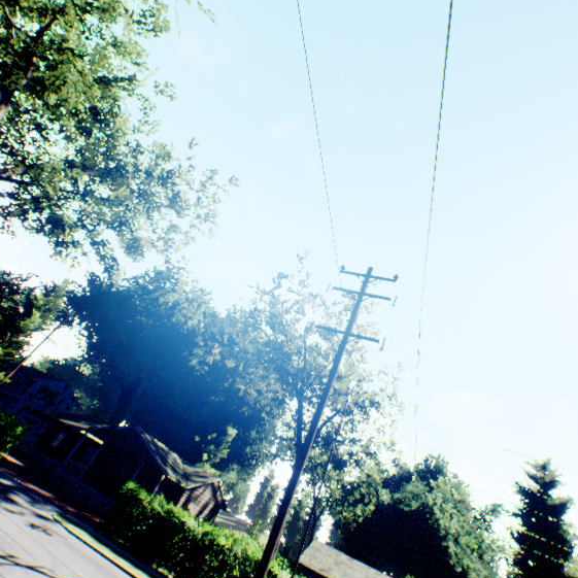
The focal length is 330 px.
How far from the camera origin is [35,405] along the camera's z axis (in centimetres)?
5630

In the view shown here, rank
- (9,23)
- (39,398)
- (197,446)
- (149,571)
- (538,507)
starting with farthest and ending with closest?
(39,398) > (197,446) > (538,507) > (149,571) > (9,23)

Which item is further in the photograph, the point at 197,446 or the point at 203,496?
the point at 197,446

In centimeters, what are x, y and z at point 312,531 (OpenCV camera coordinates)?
(326, 3320, 4636)

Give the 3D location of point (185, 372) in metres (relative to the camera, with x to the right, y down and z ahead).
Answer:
(-16.08, 12.98, 52.32)

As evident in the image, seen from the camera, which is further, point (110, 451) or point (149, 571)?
point (110, 451)

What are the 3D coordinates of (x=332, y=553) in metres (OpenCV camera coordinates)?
(4.21, 25.69, 32.82)

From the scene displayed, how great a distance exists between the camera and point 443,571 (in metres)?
47.5

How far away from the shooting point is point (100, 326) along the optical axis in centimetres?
5723

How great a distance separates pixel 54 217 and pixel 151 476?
30547 mm

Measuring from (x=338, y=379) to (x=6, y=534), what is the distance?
2436 centimetres

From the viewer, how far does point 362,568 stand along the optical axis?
31.9m

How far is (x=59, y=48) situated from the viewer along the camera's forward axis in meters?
13.8

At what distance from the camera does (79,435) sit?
38.9 metres

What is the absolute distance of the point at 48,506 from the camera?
68.4ft

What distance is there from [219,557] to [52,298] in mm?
39232

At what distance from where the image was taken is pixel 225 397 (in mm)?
60091

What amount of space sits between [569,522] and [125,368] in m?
62.6

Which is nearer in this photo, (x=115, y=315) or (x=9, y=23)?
(x=9, y=23)

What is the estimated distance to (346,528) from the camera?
60.7 m

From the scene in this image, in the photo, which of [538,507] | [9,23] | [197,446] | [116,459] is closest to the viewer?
[9,23]

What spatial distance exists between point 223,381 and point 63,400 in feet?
95.5

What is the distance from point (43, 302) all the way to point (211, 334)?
25.9 meters
